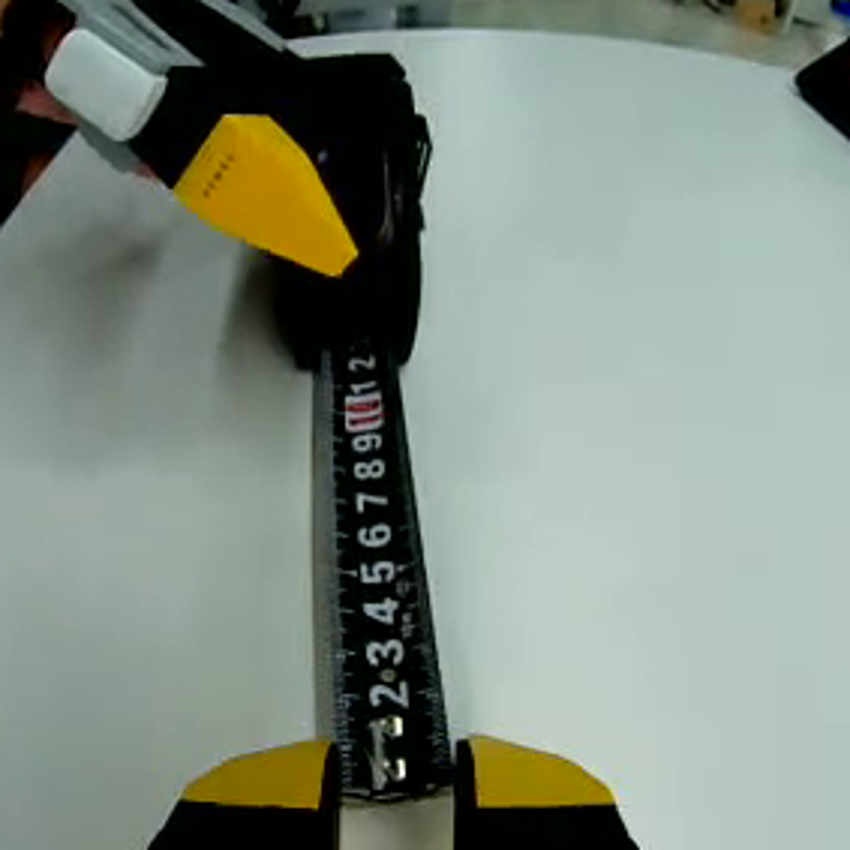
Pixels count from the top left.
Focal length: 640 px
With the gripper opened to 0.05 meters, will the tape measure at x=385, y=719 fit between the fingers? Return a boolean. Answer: true
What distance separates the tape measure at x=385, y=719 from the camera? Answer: 117 millimeters
